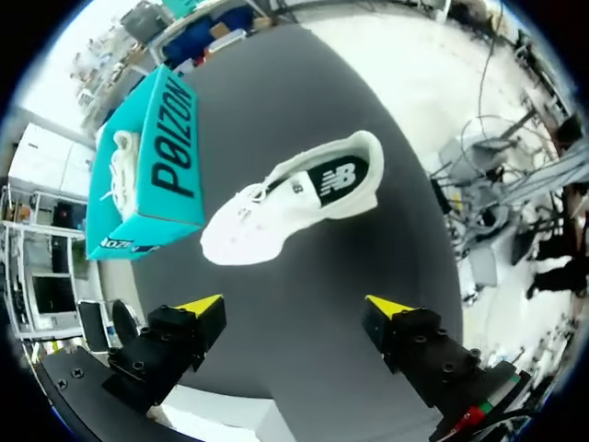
Say the depth of the spot at pixel column 409, row 134. Round it. 95 cm.
Which one's further back, the spot at pixel column 318, row 72 or the spot at pixel column 458, row 215? The spot at pixel column 458, row 215.
What depth does the camera see the spot at pixel column 182, row 188 at? Round it. 29 cm.
What's the z-distance of the spot at pixel column 304, row 172 from the camera? Round it. 22 cm.
Find the depth of the spot at pixel column 222, row 138. Round it. 36 cm.
Tell me the distance from the viewpoint to the spot at pixel column 277, row 133. Round it. 33 cm.
